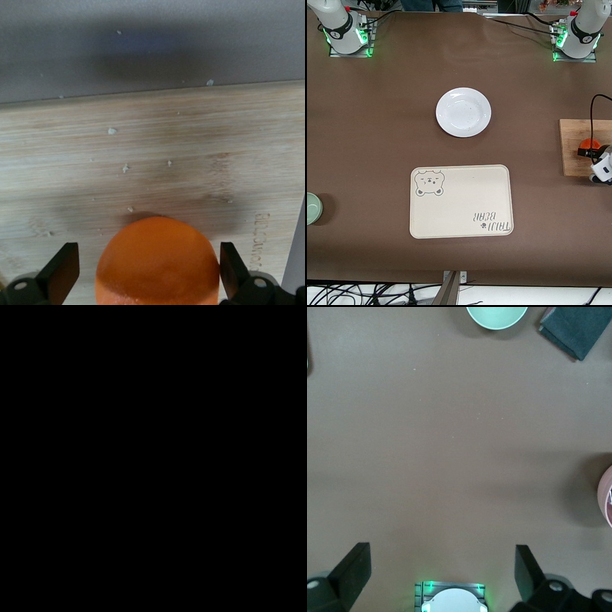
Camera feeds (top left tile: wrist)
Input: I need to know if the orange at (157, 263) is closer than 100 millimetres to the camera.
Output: no
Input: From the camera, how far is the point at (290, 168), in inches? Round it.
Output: ~6 inches
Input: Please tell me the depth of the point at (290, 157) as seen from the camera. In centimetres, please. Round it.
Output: ~14 centimetres
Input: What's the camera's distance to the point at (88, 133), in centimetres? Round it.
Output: ~14 centimetres
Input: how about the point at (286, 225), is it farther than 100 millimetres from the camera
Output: yes
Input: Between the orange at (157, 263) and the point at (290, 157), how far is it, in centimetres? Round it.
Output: ~10 centimetres
